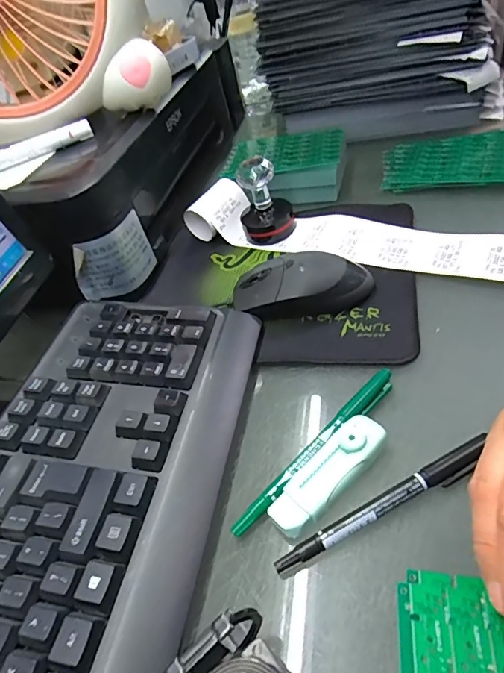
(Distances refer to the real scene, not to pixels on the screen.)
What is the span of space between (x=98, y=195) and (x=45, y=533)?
261mm

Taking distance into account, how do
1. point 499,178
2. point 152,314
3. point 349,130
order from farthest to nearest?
point 349,130, point 499,178, point 152,314

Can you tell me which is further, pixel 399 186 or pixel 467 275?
pixel 399 186

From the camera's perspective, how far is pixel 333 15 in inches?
19.28

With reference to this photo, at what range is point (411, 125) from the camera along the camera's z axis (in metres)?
0.553

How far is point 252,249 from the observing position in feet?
1.489

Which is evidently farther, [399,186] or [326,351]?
[399,186]

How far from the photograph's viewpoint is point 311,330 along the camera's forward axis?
354 mm

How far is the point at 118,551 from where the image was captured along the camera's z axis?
0.751 ft

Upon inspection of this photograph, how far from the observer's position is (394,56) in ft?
1.645

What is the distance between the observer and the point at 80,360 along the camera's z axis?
0.327 m

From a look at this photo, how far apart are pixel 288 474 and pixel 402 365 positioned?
0.115 metres

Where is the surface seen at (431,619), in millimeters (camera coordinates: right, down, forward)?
(67, 105, 165)

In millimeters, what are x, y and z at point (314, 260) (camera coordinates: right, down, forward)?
(51, -62, 363)

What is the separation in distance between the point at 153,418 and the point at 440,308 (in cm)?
22.8

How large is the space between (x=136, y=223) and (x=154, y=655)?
33.2 centimetres

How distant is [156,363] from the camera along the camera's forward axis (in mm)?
315

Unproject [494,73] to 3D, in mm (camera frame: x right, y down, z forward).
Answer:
(277, -299, 504)

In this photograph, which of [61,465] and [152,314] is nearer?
[61,465]

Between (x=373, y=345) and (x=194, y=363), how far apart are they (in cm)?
13.2

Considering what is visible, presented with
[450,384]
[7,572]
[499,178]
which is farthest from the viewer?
[499,178]

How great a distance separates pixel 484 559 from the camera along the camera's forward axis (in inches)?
6.47

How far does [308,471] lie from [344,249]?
22.7 cm
